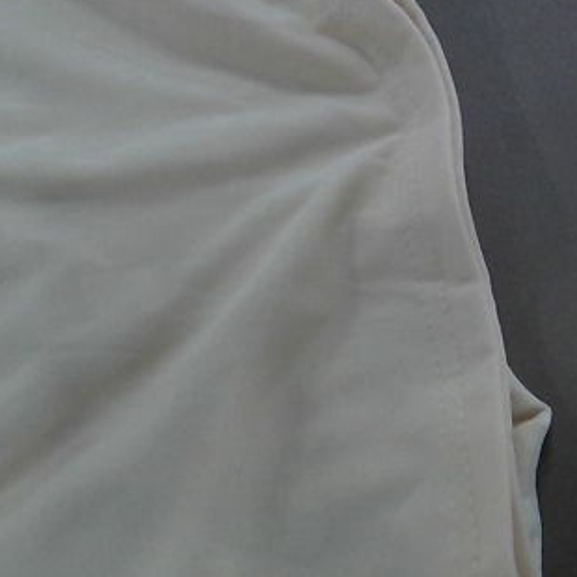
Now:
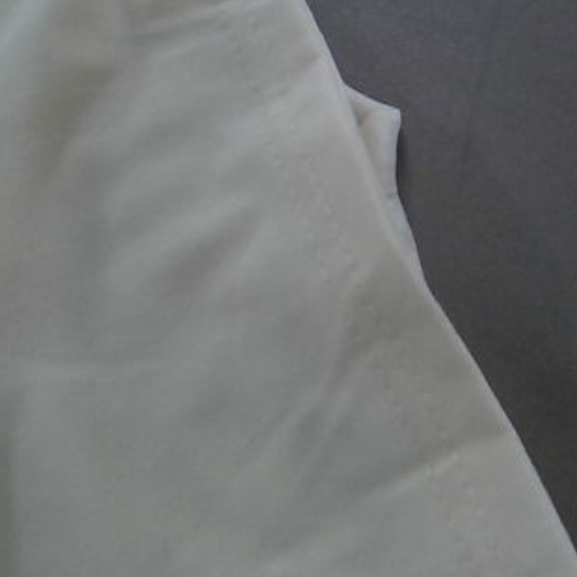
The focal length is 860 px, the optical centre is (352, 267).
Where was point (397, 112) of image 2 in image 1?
[548, 413]
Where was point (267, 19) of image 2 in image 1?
[457, 308]
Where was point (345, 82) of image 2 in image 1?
[511, 373]
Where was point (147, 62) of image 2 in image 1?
[356, 317]
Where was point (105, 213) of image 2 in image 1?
[300, 441]
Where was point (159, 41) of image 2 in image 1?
[368, 301]
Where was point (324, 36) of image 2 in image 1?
[502, 328]
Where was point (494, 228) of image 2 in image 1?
out of view
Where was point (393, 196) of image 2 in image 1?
[528, 493]
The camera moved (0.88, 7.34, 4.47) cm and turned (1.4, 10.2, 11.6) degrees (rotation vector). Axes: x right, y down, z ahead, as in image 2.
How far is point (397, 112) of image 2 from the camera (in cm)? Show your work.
In image 1: (548, 413)
Lens distortion: small
Corrected for the turn = (548, 413) rotated by (-1.4, -10.2, -11.6) degrees = (420, 404)
Disparity in y = 404 - 112 = 292 px
Pixels from centre = 404 - 267 = 137 px
Depth = (focal length · move down - pixels from centre · move ahead) / disparity = (860 · 7.34 - 137 · 4.47) / 292 = (6312.4 - 612.39) / 292 = 5700.01 / 292 = 19.5 cm
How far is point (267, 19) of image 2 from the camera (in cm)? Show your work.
In image 1: (457, 308)
Lens distortion: small
Corrected for the turn = (457, 308) rotated by (-1.4, -10.2, -11.6) degrees = (313, 322)
Disparity in y = 322 - 19 = 303 px
Pixels from centre = 322 - 267 = 55 px
Depth = (focal length · move down - pixels from centre · move ahead) / disparity = (860 · 7.34 - 55 · 4.47) / 303 = (6312.4 - 245.85) / 303 = 6066.55 / 303 = 20.0 cm
